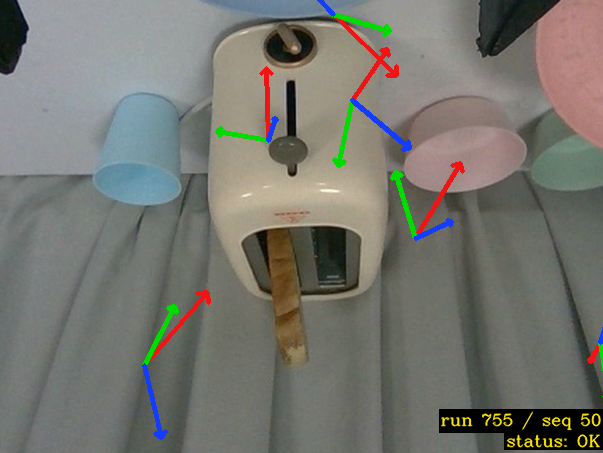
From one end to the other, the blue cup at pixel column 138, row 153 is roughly 10 centimeters.
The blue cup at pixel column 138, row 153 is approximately 6 centimeters in width.
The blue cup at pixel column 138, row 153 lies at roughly 45 centimeters from the camera.
